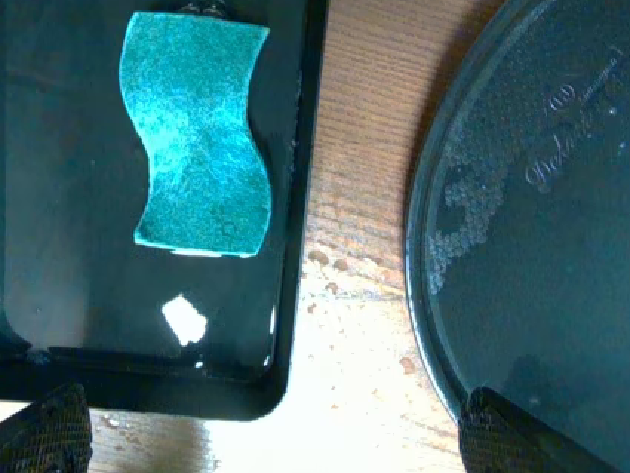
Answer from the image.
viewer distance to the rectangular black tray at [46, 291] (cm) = 27.8
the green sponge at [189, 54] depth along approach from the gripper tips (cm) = 17.1
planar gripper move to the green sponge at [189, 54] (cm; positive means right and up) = [-4.1, +5.2]
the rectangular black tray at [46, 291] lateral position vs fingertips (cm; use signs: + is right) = -13.3
